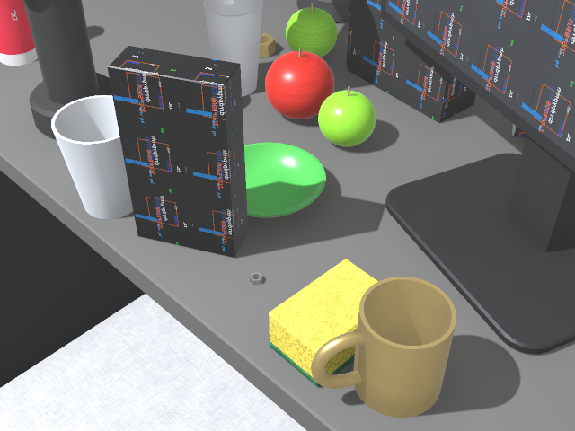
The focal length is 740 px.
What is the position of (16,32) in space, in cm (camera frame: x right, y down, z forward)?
(-32.5, -21.9, 89.0)

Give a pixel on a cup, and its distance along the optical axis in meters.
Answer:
[94, 159], 0.643 meters

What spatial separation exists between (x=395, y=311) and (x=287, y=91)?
1.028 ft

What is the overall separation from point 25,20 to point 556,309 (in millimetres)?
680

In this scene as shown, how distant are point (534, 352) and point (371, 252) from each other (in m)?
0.16

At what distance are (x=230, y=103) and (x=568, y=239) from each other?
0.32m

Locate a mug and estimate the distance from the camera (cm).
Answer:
(386, 363), 50.2 cm

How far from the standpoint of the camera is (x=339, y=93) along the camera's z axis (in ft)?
2.51

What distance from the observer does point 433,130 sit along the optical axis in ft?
2.66

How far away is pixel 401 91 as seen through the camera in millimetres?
847

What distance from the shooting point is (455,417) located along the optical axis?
53.8cm

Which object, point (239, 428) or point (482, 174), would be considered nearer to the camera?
point (482, 174)

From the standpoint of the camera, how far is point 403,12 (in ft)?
2.39

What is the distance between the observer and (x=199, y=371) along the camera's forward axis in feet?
5.05

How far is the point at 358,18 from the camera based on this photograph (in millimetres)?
850

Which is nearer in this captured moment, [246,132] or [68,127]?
[68,127]

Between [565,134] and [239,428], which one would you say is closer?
[565,134]

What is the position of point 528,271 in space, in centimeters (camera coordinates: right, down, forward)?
(20.6, 4.8, 63.4)

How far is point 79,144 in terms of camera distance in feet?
2.07

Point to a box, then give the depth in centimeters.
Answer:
(182,147), 59.6 centimeters
